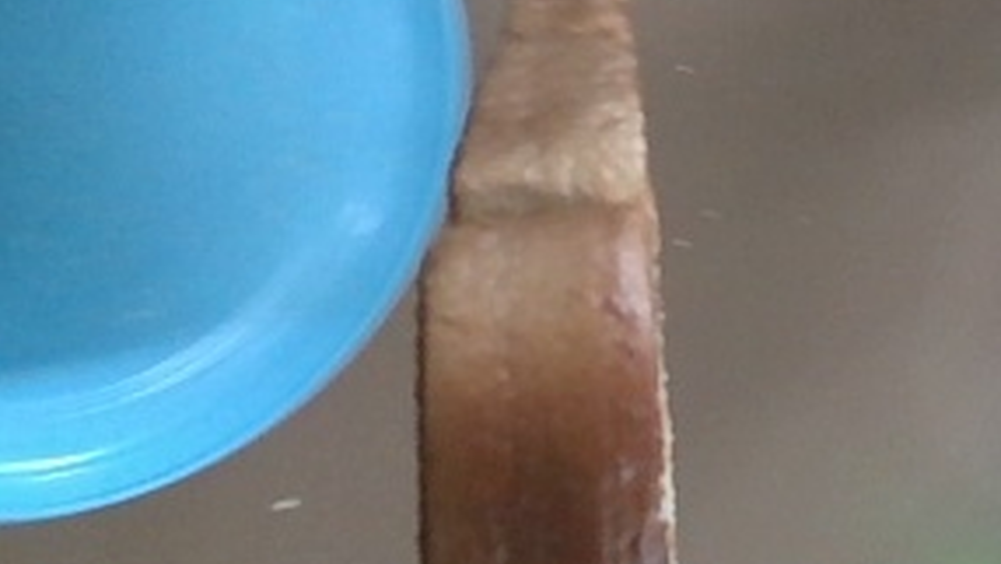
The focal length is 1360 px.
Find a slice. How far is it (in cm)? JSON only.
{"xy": [544, 436], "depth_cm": 10.2}
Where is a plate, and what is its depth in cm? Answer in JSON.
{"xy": [47, 127], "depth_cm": 33.7}
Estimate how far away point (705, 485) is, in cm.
63.4
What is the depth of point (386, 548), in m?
0.492
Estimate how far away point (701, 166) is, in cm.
54.7
